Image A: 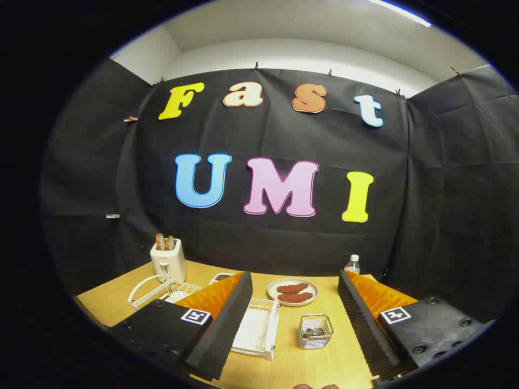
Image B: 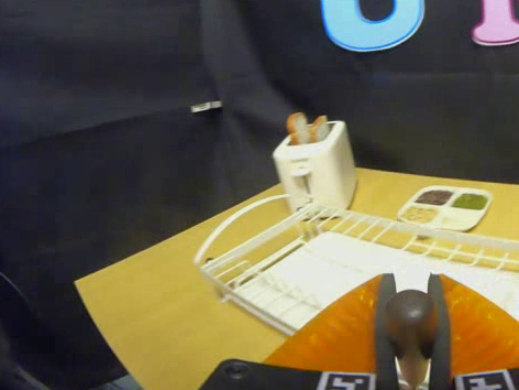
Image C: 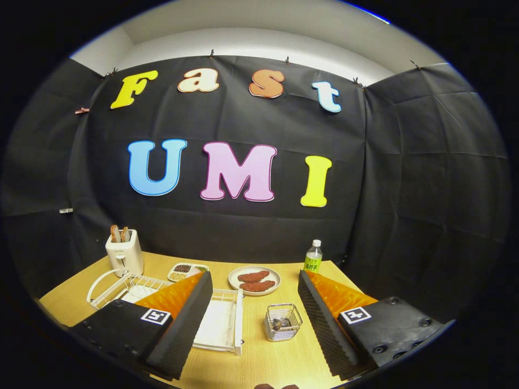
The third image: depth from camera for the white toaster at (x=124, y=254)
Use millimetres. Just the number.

441

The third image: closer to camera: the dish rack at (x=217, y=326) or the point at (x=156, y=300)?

point at (x=156, y=300)

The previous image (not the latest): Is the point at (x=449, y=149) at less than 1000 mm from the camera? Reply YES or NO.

YES

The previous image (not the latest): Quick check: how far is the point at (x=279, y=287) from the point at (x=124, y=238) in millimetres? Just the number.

671

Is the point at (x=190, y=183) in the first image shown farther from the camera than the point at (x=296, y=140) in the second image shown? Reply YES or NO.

YES

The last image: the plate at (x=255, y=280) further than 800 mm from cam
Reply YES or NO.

NO

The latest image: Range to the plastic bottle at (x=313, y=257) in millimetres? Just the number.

567

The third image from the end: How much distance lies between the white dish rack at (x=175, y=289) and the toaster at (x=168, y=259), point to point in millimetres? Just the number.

140

